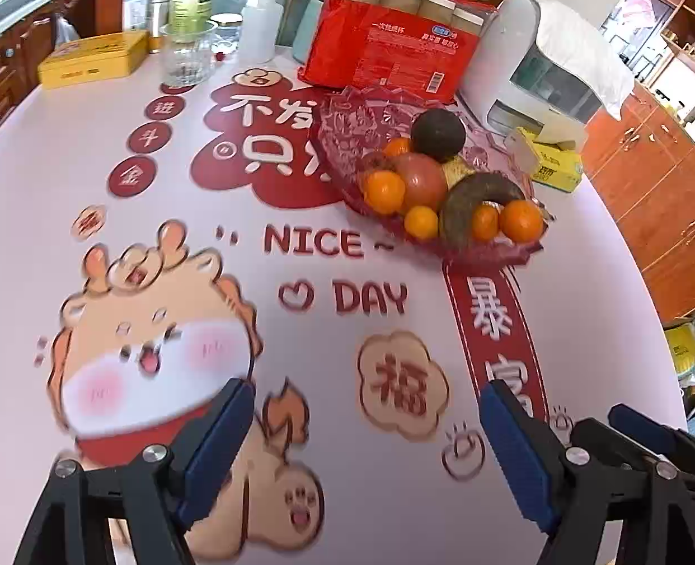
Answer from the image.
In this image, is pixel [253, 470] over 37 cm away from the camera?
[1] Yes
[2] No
[2]
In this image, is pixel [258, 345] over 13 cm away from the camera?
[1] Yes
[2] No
[1]
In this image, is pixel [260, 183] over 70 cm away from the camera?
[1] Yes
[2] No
[2]
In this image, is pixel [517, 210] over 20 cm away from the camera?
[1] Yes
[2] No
[1]
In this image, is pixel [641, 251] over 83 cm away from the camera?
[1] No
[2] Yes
[2]
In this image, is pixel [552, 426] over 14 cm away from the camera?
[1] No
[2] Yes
[2]
